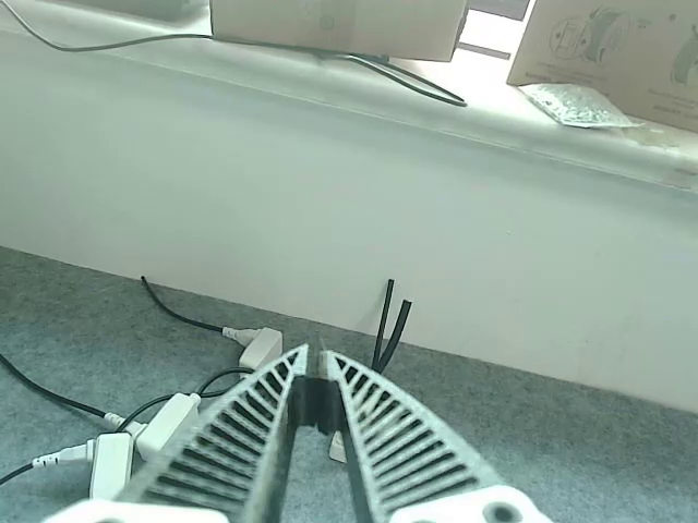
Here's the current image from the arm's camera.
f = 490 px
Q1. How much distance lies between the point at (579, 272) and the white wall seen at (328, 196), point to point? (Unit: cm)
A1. 24cm.

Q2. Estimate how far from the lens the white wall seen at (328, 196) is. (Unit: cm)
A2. 44cm.

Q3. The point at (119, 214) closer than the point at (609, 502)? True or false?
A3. False.

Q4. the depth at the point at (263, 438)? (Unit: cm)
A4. 10cm.

